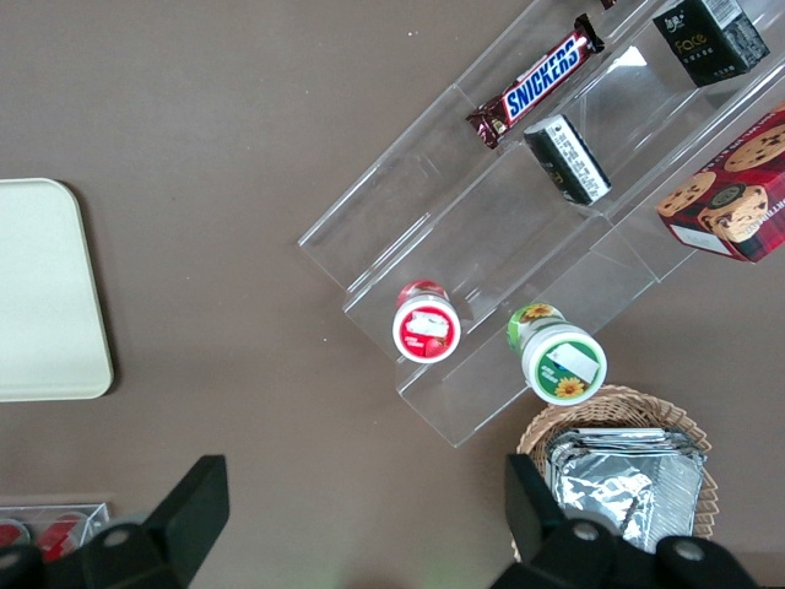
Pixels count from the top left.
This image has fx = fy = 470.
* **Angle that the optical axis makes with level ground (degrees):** 76°
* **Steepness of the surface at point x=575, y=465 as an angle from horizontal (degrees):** 21°
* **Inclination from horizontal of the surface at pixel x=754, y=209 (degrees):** 5°
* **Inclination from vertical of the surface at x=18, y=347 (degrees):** 90°
